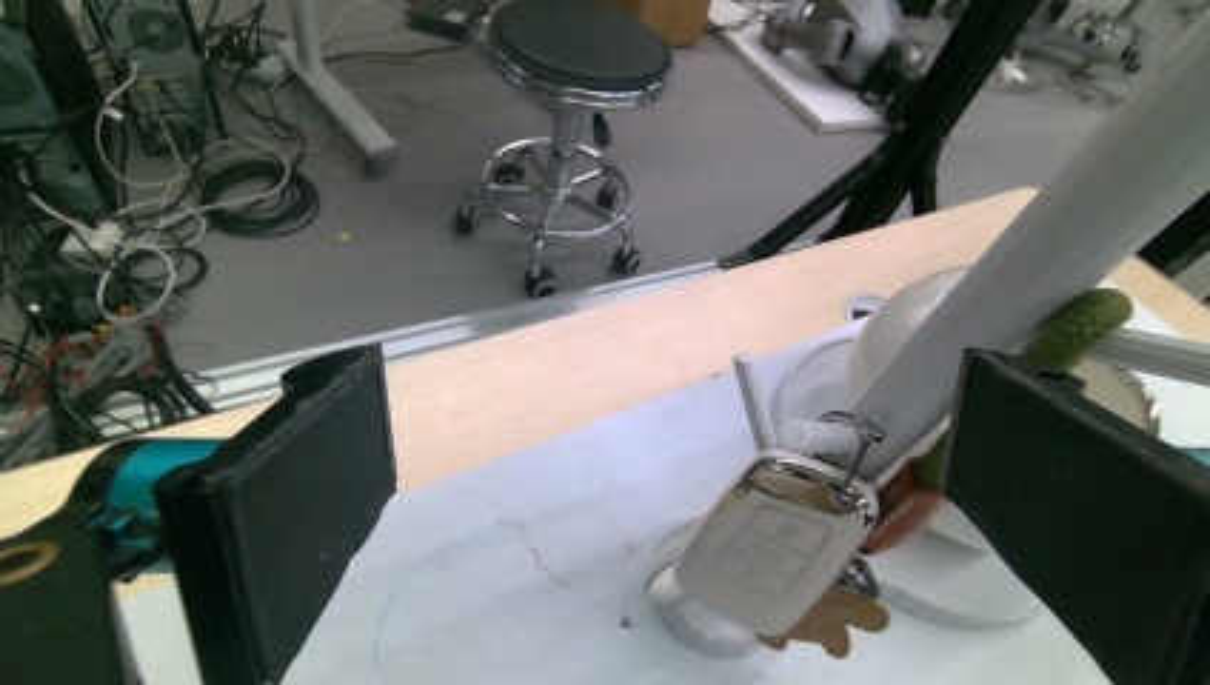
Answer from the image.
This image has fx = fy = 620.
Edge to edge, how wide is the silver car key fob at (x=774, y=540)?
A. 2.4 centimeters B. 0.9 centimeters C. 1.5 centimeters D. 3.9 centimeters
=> D.
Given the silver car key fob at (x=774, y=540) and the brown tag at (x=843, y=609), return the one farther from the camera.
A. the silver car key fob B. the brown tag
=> B.
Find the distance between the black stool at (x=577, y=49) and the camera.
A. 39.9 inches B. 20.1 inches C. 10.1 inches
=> A.
